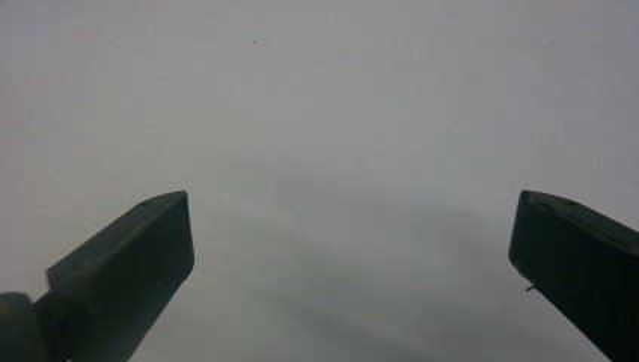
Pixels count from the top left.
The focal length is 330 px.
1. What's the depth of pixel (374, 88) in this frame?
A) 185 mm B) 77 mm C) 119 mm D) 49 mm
A
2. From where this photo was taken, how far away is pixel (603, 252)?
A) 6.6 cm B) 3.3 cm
A
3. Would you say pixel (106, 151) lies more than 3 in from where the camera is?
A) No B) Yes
B
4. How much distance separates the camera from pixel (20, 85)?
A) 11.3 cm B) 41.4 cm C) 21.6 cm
C
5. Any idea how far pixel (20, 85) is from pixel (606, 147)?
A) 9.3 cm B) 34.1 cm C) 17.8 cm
B
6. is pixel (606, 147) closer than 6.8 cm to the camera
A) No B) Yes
A
